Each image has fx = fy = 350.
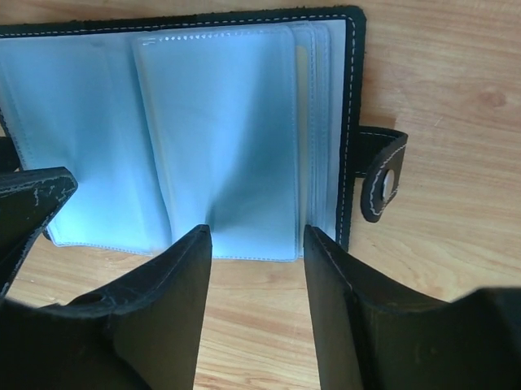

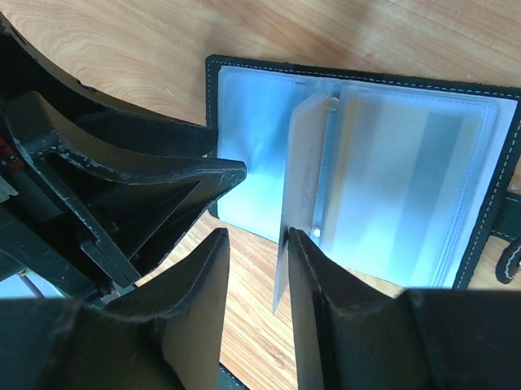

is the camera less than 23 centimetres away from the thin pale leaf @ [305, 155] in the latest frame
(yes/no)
Yes.
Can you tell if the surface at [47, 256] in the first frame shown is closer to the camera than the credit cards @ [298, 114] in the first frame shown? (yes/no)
No.
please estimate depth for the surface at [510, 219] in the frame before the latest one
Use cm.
I'd estimate 14.2 centimetres.
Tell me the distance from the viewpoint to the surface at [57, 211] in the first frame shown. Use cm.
The surface at [57, 211] in the first frame shown sits about 14.8 centimetres away.
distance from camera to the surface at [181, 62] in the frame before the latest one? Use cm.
That's 12.6 centimetres.
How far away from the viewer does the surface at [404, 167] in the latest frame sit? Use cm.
That's 15.9 centimetres.
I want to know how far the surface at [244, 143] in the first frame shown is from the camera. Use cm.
I'd estimate 13.5 centimetres.
